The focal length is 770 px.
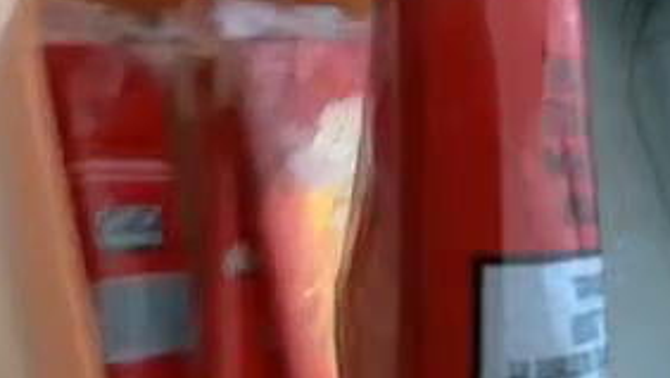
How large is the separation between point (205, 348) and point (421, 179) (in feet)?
0.714

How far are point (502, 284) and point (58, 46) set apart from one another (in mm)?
252

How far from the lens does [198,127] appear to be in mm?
290

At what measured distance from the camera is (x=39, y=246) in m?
0.272

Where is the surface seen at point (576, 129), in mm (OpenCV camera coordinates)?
(18, -4, 59)

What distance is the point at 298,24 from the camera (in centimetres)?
29.9

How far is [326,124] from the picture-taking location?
0.278 metres

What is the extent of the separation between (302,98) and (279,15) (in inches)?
1.73

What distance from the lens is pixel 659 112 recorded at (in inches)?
102.90

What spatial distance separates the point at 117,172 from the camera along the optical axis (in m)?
0.273

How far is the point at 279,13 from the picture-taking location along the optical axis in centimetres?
30.6

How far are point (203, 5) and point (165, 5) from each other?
2.0 cm

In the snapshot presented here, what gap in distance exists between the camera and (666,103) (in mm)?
2632

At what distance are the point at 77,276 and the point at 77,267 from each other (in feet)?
0.074

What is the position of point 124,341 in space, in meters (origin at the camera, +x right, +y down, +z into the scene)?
(-0.071, 0.051, 0.255)

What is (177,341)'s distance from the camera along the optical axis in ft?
0.877

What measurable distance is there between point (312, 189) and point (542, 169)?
0.215 meters

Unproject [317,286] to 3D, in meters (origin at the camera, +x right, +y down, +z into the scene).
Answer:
(-0.006, 0.034, 0.263)
